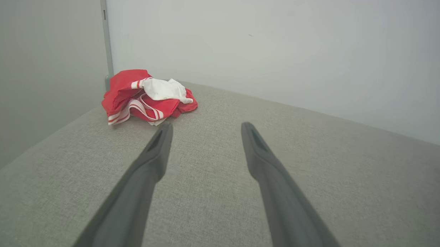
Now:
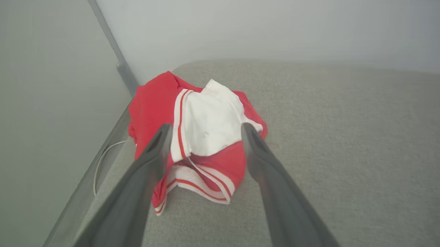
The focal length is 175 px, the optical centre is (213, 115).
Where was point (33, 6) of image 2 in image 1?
[63, 13]
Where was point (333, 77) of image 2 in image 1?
[252, 98]
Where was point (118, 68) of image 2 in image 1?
[105, 79]
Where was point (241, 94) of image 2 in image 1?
[188, 90]
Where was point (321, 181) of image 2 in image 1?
[218, 130]
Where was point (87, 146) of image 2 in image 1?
[50, 132]
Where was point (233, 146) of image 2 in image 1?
[170, 100]
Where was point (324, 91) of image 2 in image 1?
[242, 102]
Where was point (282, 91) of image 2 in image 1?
[216, 97]
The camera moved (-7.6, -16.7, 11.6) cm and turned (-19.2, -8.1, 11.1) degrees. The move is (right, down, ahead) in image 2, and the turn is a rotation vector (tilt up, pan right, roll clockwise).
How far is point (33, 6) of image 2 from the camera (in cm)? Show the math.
Match in image 1: (63, 13)
Lens distortion: too large to triangulate
Estimated depth ≈ 38.6 cm
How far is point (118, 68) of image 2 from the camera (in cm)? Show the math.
Match in image 1: (105, 79)
Lens distortion: small
Without the rotation = (105, 79) rotated by (19.2, 8.1, -11.1) degrees = (116, 38)
Parallax in y = 38 − 68 = -30 px
Pixels from centre = 38 − 115 = -77 px
Depth = (focal length × move down − pixels from centre × move ahead) ÷ parallax = (175 × (-16.7) − (-77) × 11.6) ÷ (-30) = (-2922.5 − (-893.2)) ÷ (-30) = -2029.3 ÷ (-30) = 67.6 cm
